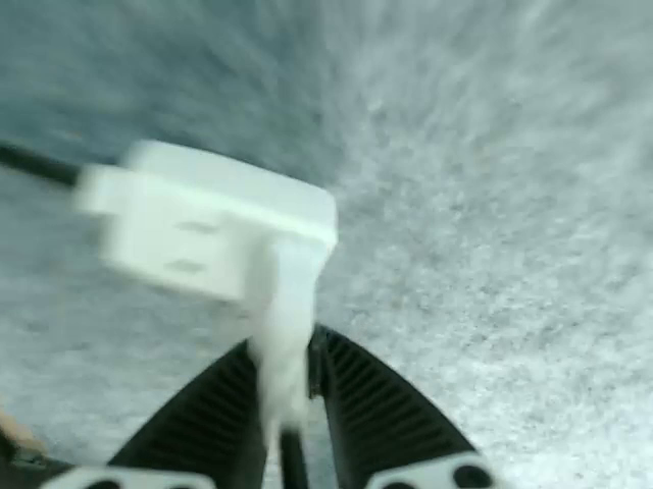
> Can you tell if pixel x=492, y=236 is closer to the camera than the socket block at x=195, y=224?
no
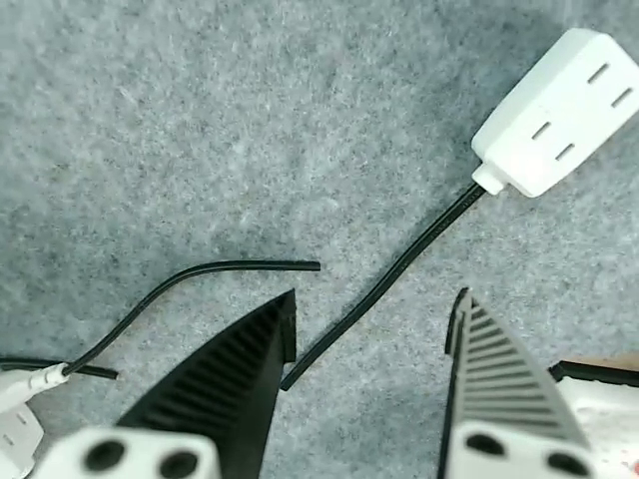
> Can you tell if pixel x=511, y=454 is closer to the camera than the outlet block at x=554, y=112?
yes
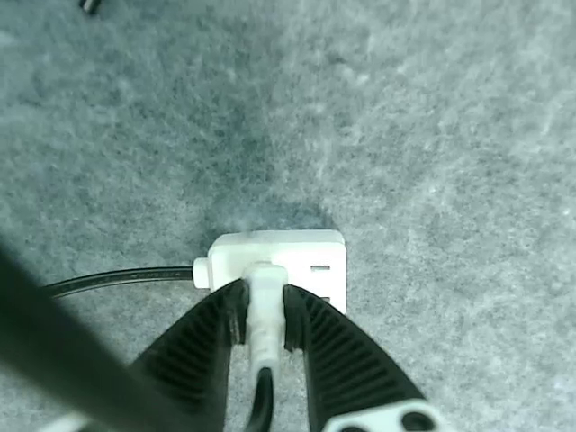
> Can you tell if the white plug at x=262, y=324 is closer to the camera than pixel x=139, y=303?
yes
